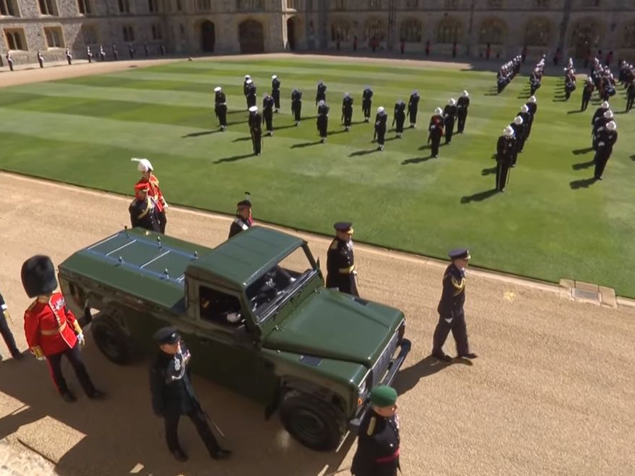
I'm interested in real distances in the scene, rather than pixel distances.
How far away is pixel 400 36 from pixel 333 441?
1950 inches

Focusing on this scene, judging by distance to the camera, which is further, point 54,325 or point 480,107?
point 480,107

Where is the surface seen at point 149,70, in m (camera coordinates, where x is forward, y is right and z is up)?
(36.19, -12.69, 12.71)

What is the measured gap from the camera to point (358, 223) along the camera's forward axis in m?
11.1

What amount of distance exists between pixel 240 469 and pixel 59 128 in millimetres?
18545

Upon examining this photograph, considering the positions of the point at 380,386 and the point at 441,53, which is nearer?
the point at 380,386

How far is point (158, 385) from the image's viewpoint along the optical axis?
4757 millimetres

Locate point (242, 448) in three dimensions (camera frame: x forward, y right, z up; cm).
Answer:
(542, -85, -240)

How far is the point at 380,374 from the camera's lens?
5420 mm

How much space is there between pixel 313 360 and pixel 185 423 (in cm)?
198

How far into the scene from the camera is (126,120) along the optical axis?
2067cm

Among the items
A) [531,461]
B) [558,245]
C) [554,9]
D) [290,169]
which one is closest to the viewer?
[531,461]

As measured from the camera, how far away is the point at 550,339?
7187mm

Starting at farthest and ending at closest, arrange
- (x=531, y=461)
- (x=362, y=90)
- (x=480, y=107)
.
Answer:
1. (x=362, y=90)
2. (x=480, y=107)
3. (x=531, y=461)

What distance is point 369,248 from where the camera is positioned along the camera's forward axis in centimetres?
1001

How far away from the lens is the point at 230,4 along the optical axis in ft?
152

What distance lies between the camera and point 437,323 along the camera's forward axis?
298 inches

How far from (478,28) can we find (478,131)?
31.2 m

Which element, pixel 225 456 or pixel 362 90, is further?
pixel 362 90

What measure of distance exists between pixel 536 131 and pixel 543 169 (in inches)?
197

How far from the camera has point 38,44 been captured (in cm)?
4155

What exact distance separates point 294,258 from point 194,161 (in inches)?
407

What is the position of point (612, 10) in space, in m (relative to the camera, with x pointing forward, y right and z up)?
(38.69, 24.46, 18.89)
